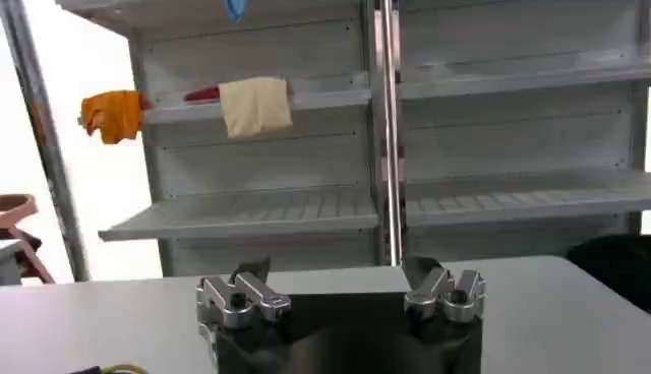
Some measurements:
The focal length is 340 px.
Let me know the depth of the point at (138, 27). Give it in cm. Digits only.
124.8
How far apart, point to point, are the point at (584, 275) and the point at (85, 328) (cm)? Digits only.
69.8
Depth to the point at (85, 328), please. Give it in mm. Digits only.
452
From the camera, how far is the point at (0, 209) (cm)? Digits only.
174.7
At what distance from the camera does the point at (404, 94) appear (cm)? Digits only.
92.9
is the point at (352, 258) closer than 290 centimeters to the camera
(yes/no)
Yes.
